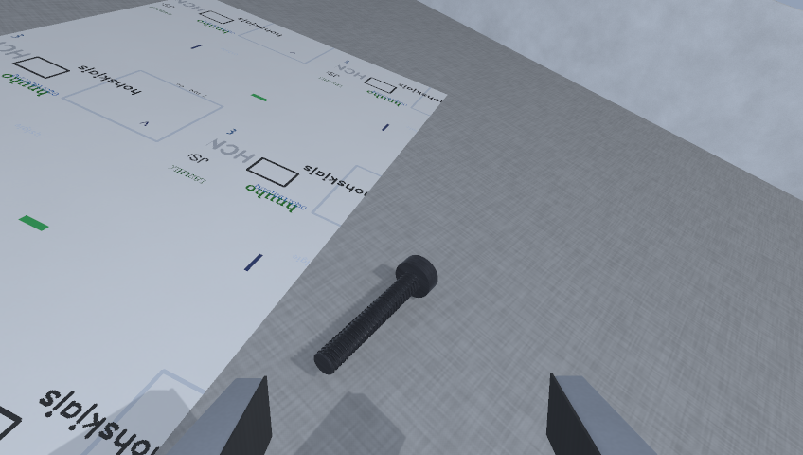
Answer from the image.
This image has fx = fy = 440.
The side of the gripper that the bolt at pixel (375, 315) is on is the left.
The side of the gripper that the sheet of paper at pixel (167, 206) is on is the left.
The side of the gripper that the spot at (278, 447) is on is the left.
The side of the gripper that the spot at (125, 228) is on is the left.
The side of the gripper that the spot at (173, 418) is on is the left.
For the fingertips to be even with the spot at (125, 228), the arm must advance 67 millimeters.
